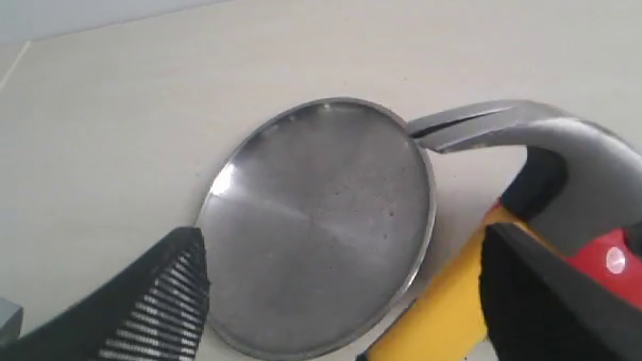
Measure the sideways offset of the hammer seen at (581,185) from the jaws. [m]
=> Best guess: 0.085m right.
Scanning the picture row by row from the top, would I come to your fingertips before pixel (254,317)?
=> Yes.
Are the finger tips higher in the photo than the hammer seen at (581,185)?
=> No.
